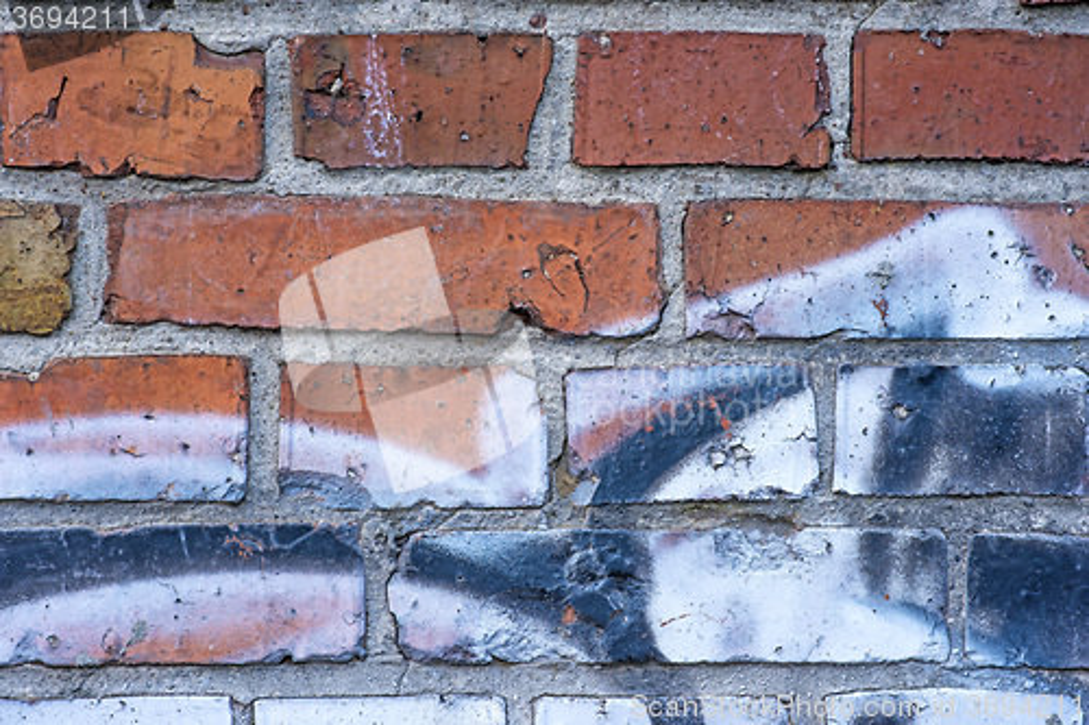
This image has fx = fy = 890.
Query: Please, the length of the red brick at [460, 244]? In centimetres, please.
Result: 23.3
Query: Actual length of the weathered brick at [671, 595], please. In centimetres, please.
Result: 24.2
